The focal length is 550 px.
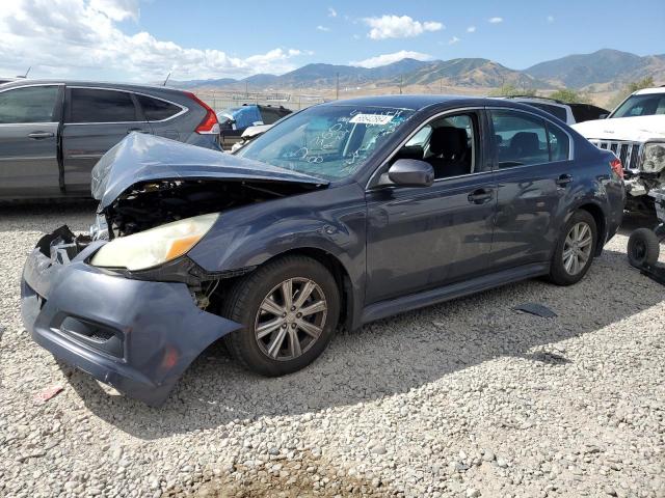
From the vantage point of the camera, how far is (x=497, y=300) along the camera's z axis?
15.5 feet

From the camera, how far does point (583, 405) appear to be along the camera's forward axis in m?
3.16

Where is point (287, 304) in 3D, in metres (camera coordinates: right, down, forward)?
(-0.26, 0.32, 3.18)

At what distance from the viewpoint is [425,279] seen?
385 cm

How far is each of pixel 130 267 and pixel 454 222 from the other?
2198 mm

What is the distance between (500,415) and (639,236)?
370 cm

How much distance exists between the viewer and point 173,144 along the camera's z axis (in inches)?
140

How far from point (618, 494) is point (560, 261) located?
2692mm

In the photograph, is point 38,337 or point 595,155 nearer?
point 38,337

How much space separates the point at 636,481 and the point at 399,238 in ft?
6.01

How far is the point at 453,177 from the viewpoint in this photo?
3.95 metres

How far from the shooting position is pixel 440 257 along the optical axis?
388cm

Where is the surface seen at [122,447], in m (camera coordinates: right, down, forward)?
(-1.01, 0.95, 2.65)

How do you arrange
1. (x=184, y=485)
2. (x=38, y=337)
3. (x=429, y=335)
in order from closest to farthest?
(x=184, y=485) → (x=38, y=337) → (x=429, y=335)

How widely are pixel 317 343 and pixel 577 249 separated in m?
2.89

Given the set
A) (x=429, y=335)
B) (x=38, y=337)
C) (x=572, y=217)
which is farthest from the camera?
(x=572, y=217)

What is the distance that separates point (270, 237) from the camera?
3041 millimetres

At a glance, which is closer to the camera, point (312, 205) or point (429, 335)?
point (312, 205)

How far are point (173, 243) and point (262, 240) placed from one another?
472mm

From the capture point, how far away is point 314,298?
3.30 metres

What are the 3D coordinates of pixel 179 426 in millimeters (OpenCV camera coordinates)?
(-780, 907, 2818)

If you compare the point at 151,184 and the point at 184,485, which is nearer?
the point at 184,485

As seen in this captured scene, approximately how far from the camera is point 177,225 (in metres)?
2.96
